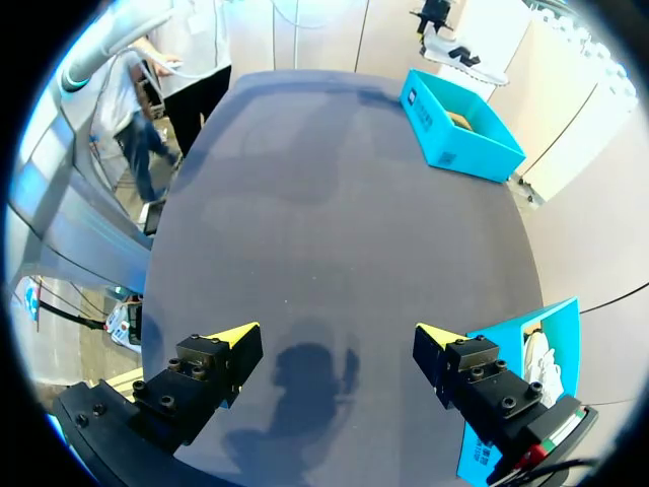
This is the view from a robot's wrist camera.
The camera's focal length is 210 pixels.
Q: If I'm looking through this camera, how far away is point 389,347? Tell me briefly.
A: It's about 321 millimetres away.
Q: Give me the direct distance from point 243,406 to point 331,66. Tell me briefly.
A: Around 2240 millimetres, point to point.
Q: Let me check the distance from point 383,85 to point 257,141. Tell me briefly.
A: Roughly 580 millimetres in a straight line.
